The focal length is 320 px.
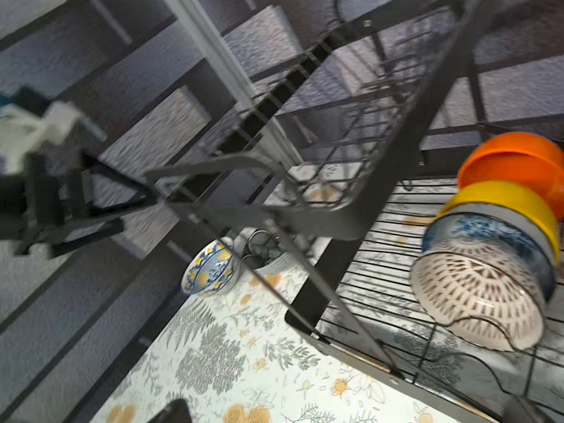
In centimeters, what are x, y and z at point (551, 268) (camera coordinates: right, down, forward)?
(20.8, 4.0, 20.6)

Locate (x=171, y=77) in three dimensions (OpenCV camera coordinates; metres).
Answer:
(-0.210, -0.249, 0.712)

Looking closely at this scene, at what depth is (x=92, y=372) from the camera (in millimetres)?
652

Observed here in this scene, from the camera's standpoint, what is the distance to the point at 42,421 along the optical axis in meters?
0.61

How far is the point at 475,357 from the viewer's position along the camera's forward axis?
261mm

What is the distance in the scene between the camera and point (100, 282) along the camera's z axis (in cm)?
65.3

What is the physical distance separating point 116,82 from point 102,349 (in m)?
0.46

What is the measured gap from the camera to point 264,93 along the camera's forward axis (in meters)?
0.77

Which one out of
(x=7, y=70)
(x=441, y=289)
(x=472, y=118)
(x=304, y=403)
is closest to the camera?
(x=441, y=289)

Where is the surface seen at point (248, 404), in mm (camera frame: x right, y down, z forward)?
(-40, 232, 405)

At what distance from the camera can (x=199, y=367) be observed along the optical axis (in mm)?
515

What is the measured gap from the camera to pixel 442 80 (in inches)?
6.06

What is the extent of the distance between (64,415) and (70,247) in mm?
408

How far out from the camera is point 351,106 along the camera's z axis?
616mm

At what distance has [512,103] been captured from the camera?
1.314 ft

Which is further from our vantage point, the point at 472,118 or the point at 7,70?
the point at 7,70

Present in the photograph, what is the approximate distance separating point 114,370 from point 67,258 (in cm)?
22.1

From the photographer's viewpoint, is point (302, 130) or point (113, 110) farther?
point (302, 130)

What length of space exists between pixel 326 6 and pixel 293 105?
0.23 metres

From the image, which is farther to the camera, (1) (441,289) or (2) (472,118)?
(2) (472,118)

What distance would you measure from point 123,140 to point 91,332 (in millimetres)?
335

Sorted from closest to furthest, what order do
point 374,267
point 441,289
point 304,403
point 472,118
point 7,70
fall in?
point 441,289 → point 304,403 → point 374,267 → point 472,118 → point 7,70

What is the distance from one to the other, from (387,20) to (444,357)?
32.8 cm
